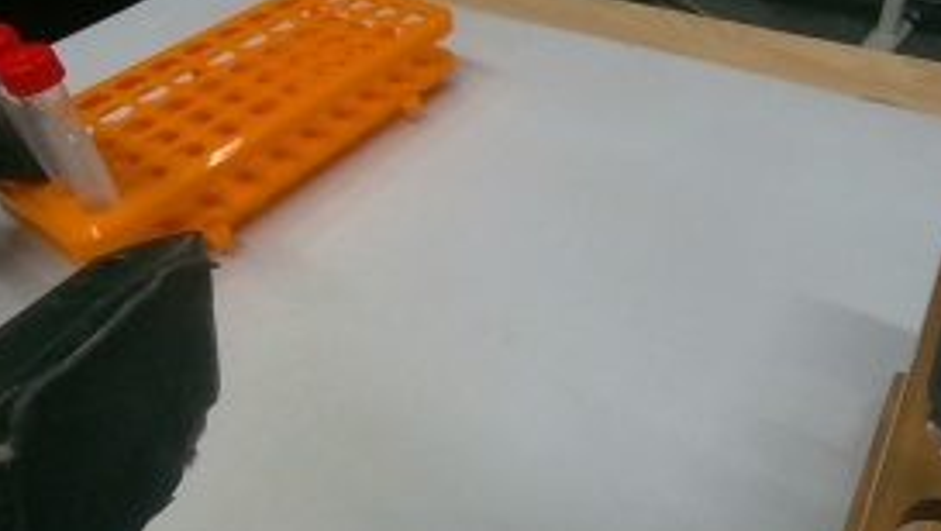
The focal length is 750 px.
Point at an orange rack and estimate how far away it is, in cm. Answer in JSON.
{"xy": [229, 112], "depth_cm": 37.3}
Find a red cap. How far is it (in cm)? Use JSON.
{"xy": [32, 74], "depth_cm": 27.2}
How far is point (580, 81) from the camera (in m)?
0.456
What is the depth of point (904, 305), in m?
0.300
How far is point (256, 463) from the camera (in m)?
0.272
